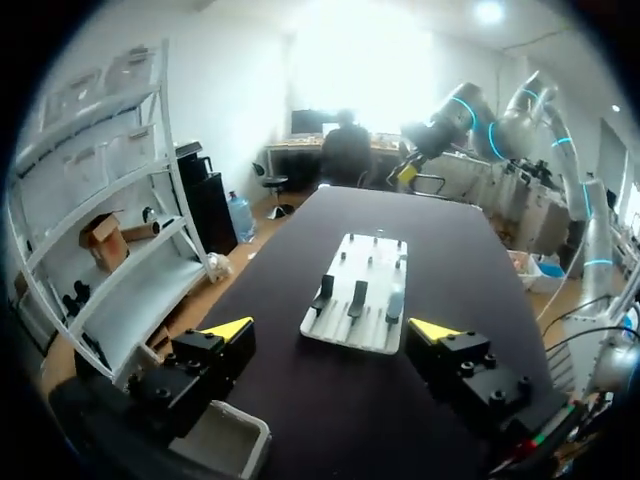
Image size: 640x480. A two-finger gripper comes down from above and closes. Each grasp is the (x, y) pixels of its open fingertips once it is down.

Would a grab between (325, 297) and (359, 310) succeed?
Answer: No

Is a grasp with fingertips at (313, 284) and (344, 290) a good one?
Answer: Yes

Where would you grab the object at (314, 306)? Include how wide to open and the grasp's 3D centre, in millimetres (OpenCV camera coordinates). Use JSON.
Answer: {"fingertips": [[311, 318], [336, 284]], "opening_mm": 86, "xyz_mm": [-8, 96, 354]}

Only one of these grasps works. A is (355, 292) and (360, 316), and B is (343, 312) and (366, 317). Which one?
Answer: B

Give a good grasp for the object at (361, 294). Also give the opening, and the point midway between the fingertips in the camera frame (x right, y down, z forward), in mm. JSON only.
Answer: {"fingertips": [[345, 304], [369, 309]], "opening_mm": 42, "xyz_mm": [46, 104, 339]}

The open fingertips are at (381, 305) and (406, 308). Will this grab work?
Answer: Yes

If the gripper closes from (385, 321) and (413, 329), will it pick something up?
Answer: No

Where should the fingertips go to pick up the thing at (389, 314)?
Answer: [[380, 306], [407, 310]]

